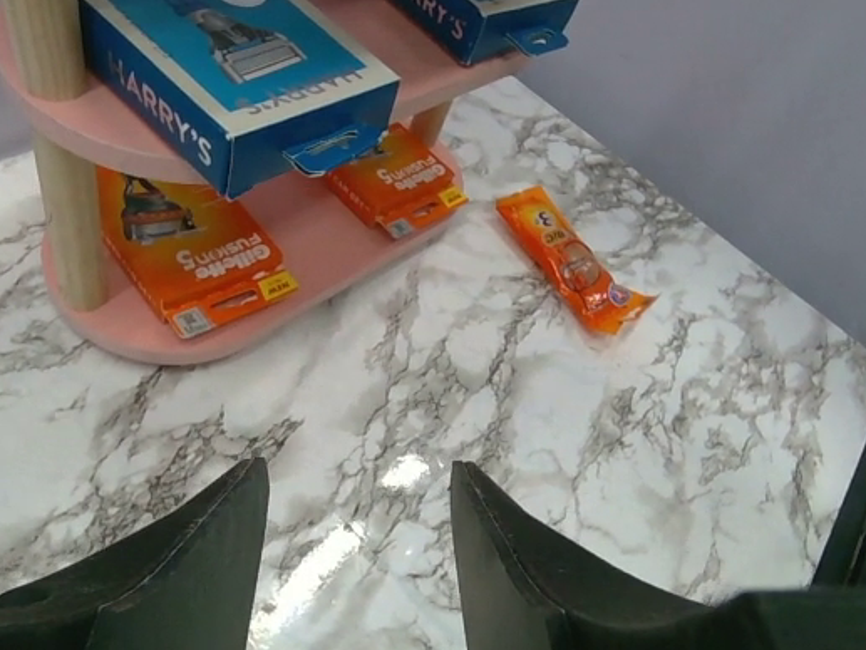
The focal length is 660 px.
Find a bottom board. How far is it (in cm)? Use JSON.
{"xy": [332, 250], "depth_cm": 53.6}
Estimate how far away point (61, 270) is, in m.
0.411
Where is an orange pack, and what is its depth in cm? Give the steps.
Pixel: (603, 305)
Edge pixels: (503, 198), (630, 320)
Size in pixels = √((630 - 503)² + (320 - 198)²) = 176 px
Physical size ≈ 17.1 cm
Depth = focal length · physical size / size in pixels = 660 · 17.1 / 176 = 64.1 cm
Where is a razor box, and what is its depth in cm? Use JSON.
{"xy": [479, 20], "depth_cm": 39.9}
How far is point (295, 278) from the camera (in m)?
0.509
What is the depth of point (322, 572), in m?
0.425
